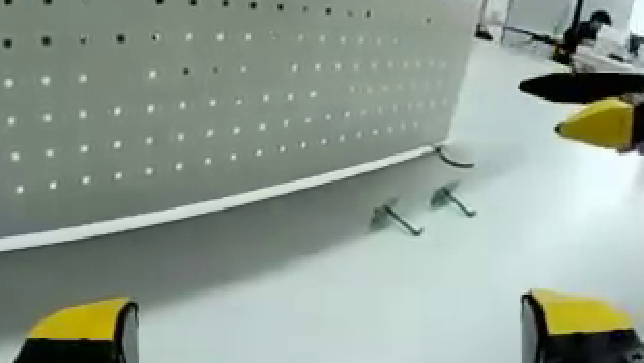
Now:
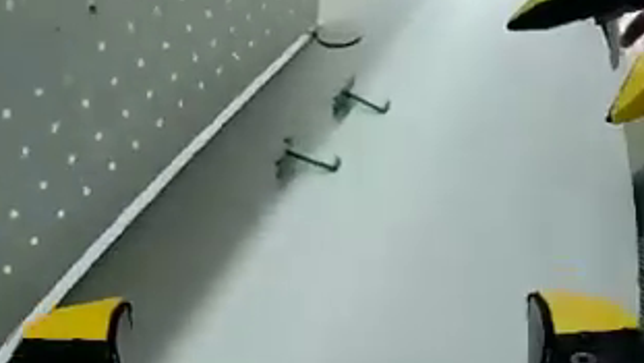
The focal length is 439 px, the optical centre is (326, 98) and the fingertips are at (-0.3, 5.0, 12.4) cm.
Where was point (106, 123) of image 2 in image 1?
[245, 124]
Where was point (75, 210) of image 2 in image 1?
[192, 170]
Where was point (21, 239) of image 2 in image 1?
[140, 163]
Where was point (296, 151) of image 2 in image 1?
[394, 211]
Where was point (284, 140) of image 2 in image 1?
[390, 199]
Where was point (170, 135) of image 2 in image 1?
[286, 163]
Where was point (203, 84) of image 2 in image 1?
[327, 141]
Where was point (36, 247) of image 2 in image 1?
[148, 177]
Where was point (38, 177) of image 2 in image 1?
[180, 128]
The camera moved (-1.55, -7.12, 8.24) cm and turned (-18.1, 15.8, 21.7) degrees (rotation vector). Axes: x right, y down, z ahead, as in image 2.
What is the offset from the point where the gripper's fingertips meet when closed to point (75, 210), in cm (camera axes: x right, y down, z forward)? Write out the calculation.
Match in image 1: (192, 170)
Lens distortion: too large to triangulate
Estimated depth ≈ 24.4 cm
Right of the camera ≈ -16.3 cm
Down from the camera ≈ 7.2 cm
Offset = (right, down, depth) - fingertips = (-16.3, 7.2, 24.4) - (-0.3, 5.0, 12.4) = (-16.0, 2.2, 12.0) cm
Between the fingers? no
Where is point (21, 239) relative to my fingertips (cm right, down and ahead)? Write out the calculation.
Match in image 1: (140, 163)
Lens distortion: too large to triangulate
Estimated depth ≈ 20.4 cm
Right of the camera ≈ -18.1 cm
Down from the camera ≈ 8.4 cm
Offset = (right, down, depth) - fingertips = (-18.1, 8.4, 20.4) - (-0.3, 5.0, 12.4) = (-17.8, 3.4, 8.0) cm
Between the fingers? no
